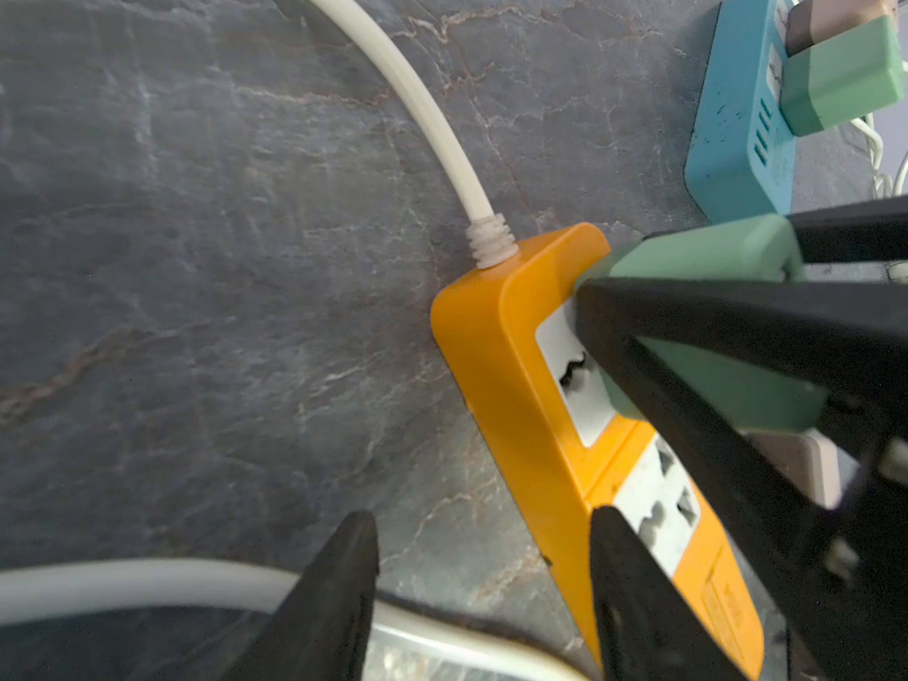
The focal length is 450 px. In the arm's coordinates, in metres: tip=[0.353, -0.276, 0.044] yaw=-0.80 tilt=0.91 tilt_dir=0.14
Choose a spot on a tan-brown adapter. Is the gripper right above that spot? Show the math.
Tan-brown adapter: pixel (841, 8)
Where the gripper would land: (405, 512)
Error right in the image ≈ 0.222 m
Error up in the image ≈ 0.217 m
Image right, in the arm's axes = (cos(yaw), sin(yaw)) = (cos(-0.80), sin(-0.80)) = (0.697, -0.717)
Image up, in the arm's axes = (-sin(yaw), cos(yaw)) = (0.717, 0.697)
Move = error right * image right + error up * image up = 0.222 * (0.697, -0.717) + 0.217 * (0.717, 0.697) = (0.310, -0.008) m
New position = tip + move = (0.353, -0.276) + (0.310, -0.008) = (0.663, -0.284) m
Distance to move = sqrt(0.310^2 + (-0.008)^2) = 0.310 m
Lined up (within 0.02 m)? 0.310 >= 0.02, so no
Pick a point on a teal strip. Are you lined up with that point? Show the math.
Teal strip: pixel (732, 127)
Where the gripper would land: (405, 512)
Error right in the image ≈ 0.161 m
Error up in the image ≈ 0.147 m
Image right, in the arm's axes = (cos(yaw), sin(yaw)) = (cos(-0.80), sin(-0.80)) = (0.697, -0.717)
Image up, in the arm's axes = (-sin(yaw), cos(yaw)) = (0.717, 0.697)
Move = error right * image right + error up * image up = 0.161 * (0.697, -0.717) + 0.147 * (0.717, 0.697) = (0.218, -0.013) m
New position = tip + move = (0.353, -0.276) + (0.218, -0.013) = (0.571, -0.289) m
Distance to move = sqrt(0.218^2 + (-0.013)^2) = 0.218 m
Lined up (within 0.02 m)? 0.218 >= 0.02, so no
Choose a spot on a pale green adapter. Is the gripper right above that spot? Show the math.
Pale green adapter: pixel (841, 77)
Where the gripper would land: (405, 512)
Error right in the image ≈ 0.198 m
Error up in the image ≈ 0.168 m
Image right, in the arm's axes = (cos(yaw), sin(yaw)) = (cos(-0.80), sin(-0.80)) = (0.697, -0.717)
Image up, in the arm's axes = (-sin(yaw), cos(yaw)) = (0.717, 0.697)
Move = error right * image right + error up * image up = 0.198 * (0.697, -0.717) + 0.168 * (0.717, 0.697) = (0.258, -0.025) m
New position = tip + move = (0.353, -0.276) + (0.258, -0.025) = (0.611, -0.301) m
Distance to move = sqrt(0.258^2 + (-0.025)^2) = 0.259 m
Lined up (within 0.02 m)? 0.259 >= 0.02, so no
